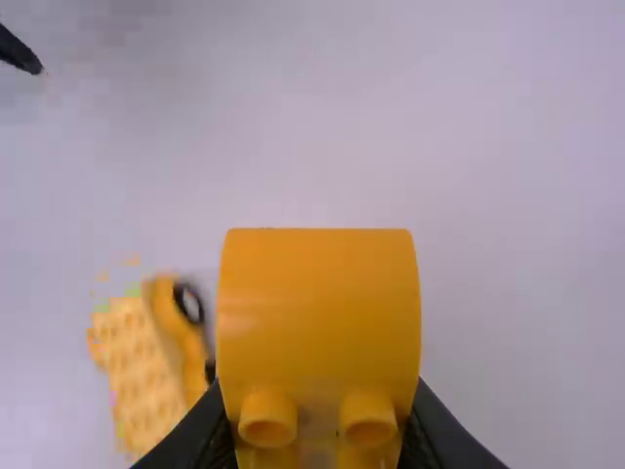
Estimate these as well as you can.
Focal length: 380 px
**Question:** Please tell me the depth of the curved block at pixel (318, 303) as seen from the camera. [centimetres] Say it as you would aloud.
**Answer:** Seven centimetres.

**Question:** What's nearer the camera in this picture, the point at (463, 258) or the point at (103, 22)?
**Answer:** The point at (463, 258).

**Question:** Is distance camera to the point at (380, 136) smaller than 40 centimetres? Answer yes or no.
**Answer:** Yes.

**Question:** which one is more distant the point at (292, 297) or the point at (295, 219)
**Answer:** The point at (295, 219).

**Question:** I need the actual distance from the point at (463, 258) to the curved block at pixel (318, 303), not the on-screen one. [centimetres] Say it as you would aloud.
**Answer:** Seventeen centimetres.

**Question:** What distance is the point at (399, 40) from the camera at in centimetres? Say it as you would aloud.
**Answer:** Twenty-five centimetres.

**Question:** Depth to the point at (367, 280), please. [centimetres] Say it as you would aloud.
**Answer:** Seven centimetres.

**Question:** So how far is the point at (399, 40) from the point at (103, 22) in centimetres? Say it as you would aloud.
**Answer:** Twenty-two centimetres.

